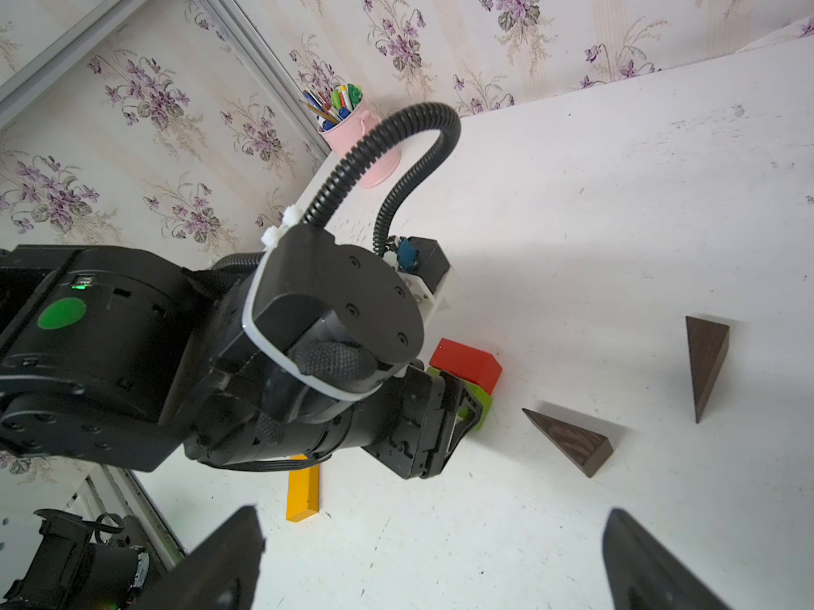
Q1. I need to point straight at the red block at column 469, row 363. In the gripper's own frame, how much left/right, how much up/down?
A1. 4.1 cm to the right; 10.5 cm down

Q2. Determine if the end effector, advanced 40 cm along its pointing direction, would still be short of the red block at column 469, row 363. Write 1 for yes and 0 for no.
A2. 0

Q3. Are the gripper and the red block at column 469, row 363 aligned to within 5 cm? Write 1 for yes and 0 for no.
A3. 0

